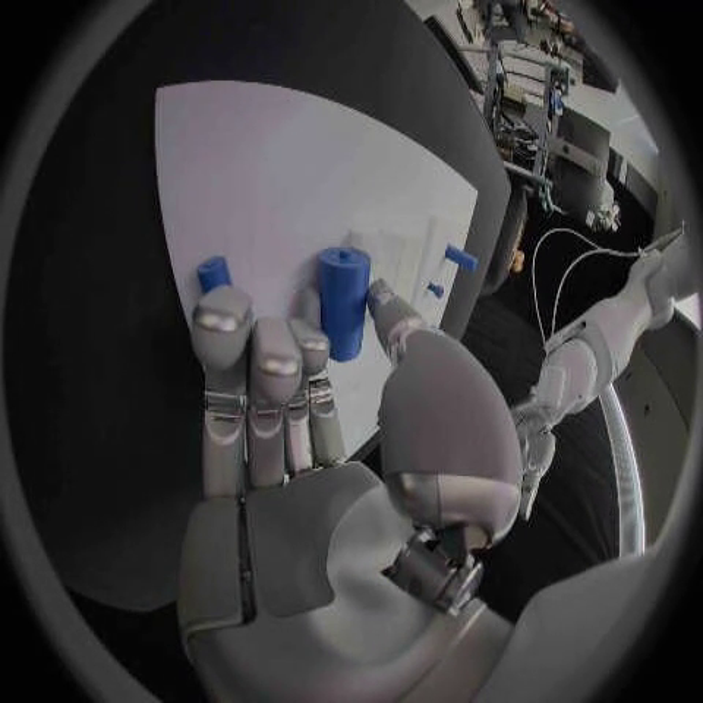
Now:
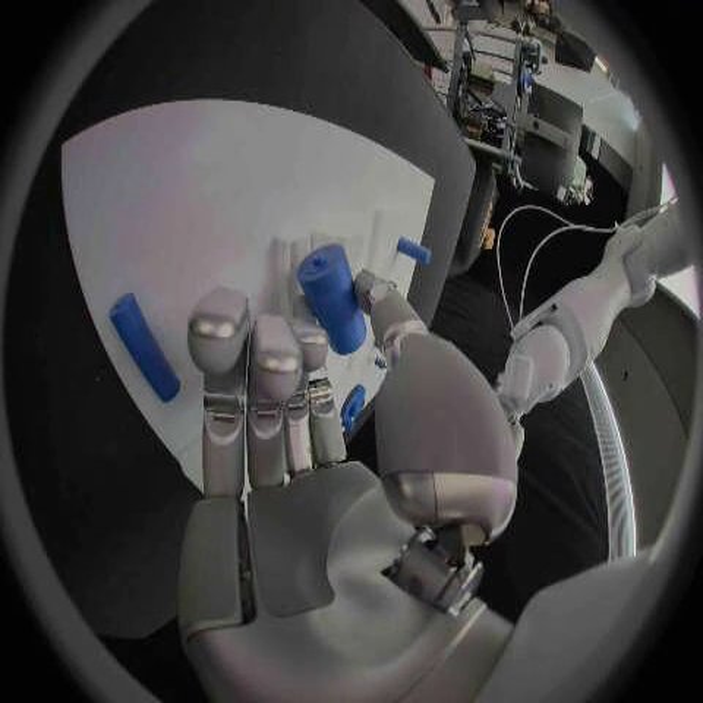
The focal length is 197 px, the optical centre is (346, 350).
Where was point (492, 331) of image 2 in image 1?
[516, 357]
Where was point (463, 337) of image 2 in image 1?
[489, 359]
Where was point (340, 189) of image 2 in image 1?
[408, 187]
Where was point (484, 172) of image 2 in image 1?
[515, 194]
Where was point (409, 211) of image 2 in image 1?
[456, 220]
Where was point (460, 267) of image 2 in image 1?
[491, 286]
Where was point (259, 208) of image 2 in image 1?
[348, 185]
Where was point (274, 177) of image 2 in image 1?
[362, 162]
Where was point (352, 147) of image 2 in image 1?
[419, 151]
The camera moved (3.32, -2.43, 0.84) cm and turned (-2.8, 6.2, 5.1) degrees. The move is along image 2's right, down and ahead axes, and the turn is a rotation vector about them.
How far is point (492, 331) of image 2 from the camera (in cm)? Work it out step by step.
Same point in image 1: (516, 357)
Lens distortion: too large to triangulate
Depth by eye ~ 155.9 cm
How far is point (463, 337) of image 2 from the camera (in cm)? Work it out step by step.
Same point in image 1: (489, 359)
Lens distortion: too large to triangulate
Depth by eye ~ 140.4 cm
